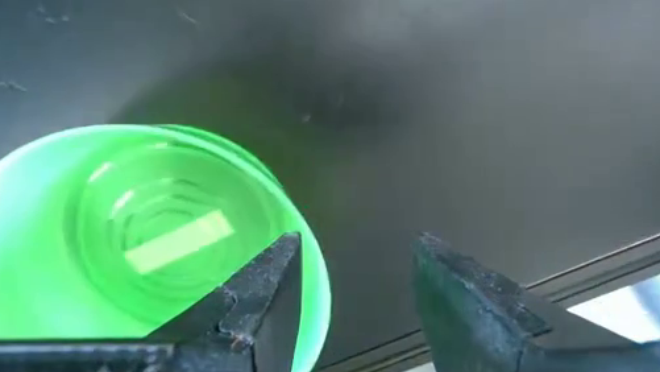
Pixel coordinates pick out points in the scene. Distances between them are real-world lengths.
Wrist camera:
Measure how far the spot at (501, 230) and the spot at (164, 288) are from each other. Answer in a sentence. Taking depth into account, the spot at (501, 230) and the spot at (164, 288) are 15.8 centimeters apart.
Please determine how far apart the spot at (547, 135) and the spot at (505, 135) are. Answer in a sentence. distance from the spot at (547, 135) to the spot at (505, 135) is roughly 1.8 centimeters
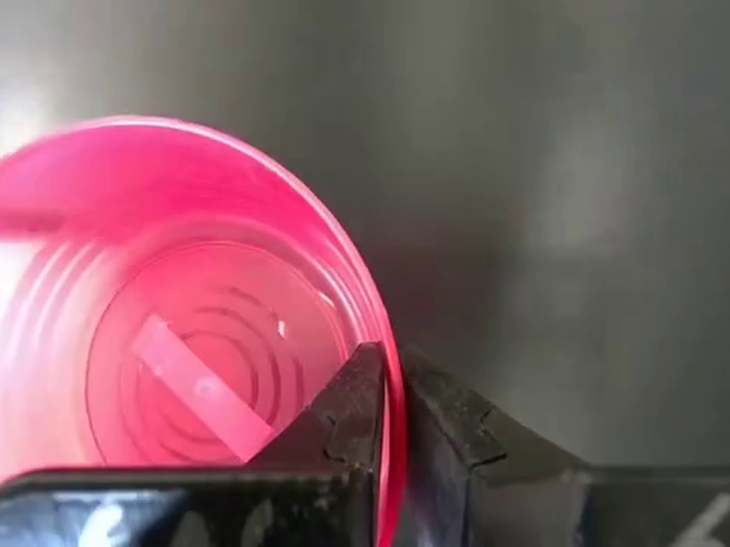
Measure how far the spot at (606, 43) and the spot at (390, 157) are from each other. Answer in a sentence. Taking depth into account, the spot at (606, 43) and the spot at (390, 157) are 10.4 centimeters apart.
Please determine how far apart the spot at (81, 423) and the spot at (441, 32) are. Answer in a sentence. distance from the spot at (81, 423) to the spot at (441, 32) is roughly 21.6 centimeters
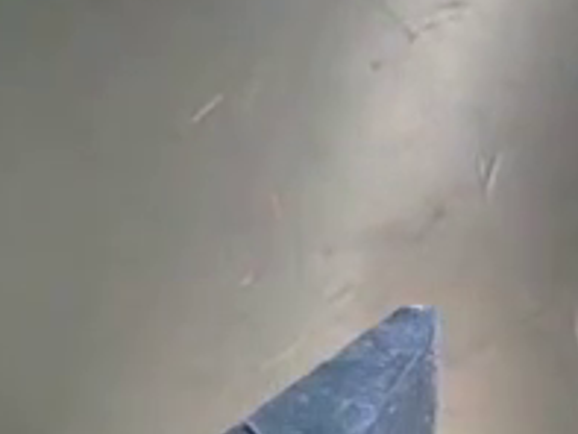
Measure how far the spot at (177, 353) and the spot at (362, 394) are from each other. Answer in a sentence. Taking depth into account, the spot at (177, 353) and the spot at (362, 394) are 22.1 centimeters apart.
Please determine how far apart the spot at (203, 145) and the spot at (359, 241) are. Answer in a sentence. distance from the spot at (203, 145) to the spot at (359, 241) is roughly 5.3 centimeters
